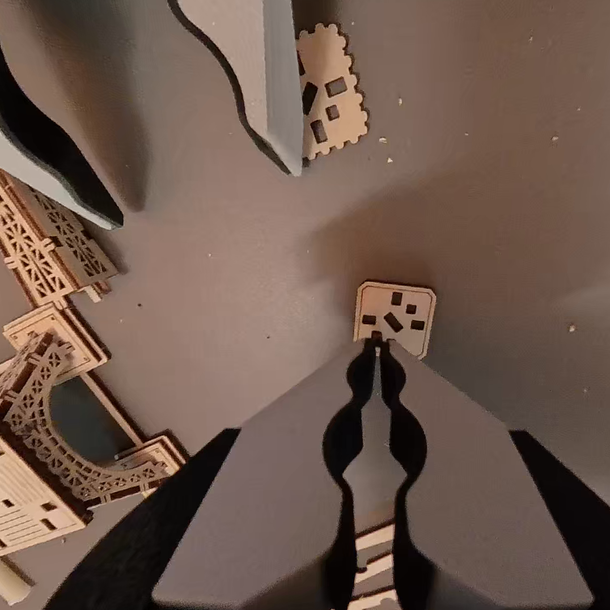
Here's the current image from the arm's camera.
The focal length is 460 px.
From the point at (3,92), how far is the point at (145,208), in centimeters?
4.8 centimeters
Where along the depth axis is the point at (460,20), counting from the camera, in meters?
0.130 meters
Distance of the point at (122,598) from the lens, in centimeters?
6.2 centimeters
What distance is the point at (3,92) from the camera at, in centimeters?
11.5 centimeters
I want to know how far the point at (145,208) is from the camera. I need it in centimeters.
15.9 centimeters
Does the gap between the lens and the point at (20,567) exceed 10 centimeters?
yes
